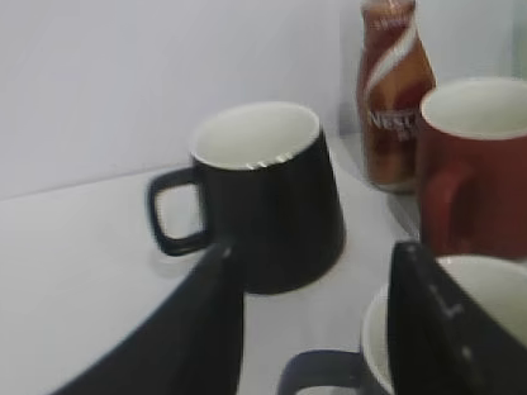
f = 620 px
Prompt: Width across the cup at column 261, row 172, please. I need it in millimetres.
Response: 112 millimetres

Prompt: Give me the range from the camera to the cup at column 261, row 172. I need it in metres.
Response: 0.341 metres

